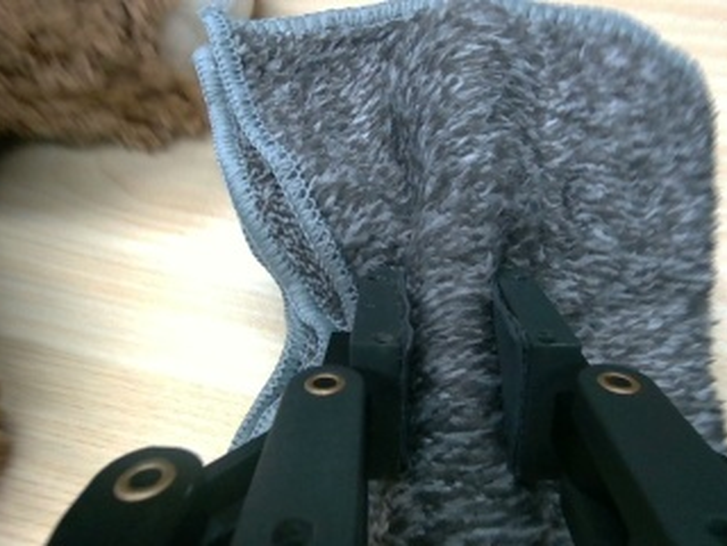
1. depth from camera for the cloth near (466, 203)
It's roughly 9.0 centimetres from the lens.
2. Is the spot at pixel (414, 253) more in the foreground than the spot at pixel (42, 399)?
Yes.
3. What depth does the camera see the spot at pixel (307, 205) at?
Somewhere near 9.9 centimetres.
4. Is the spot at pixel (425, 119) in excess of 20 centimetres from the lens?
No.
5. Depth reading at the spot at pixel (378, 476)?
It's about 7.5 centimetres away.
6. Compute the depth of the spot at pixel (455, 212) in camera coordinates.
Somewhere near 9.0 centimetres.
